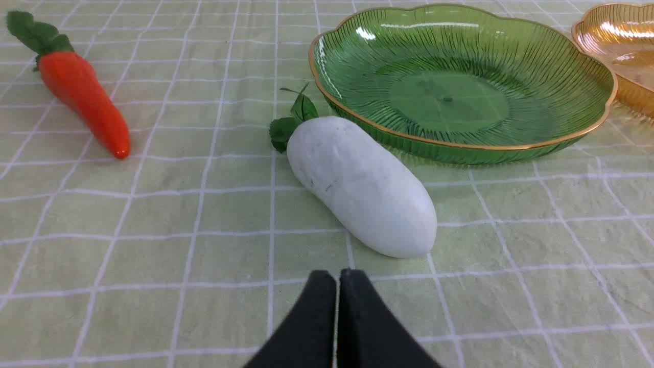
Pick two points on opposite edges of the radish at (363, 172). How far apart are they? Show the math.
Actual size ≈ 5.0 cm
Opposite edges: (328, 208), (386, 150)
Size in the image = √((386 − 328)² + (208 − 150)²) = 82 px
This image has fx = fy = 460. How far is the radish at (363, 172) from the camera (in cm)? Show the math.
Distance = focal length × actual size / size in the image = 460 × 5.0 / 82 = 28.0 cm
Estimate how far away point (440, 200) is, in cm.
31.5
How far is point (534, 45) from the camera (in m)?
0.440
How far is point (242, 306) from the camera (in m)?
0.250
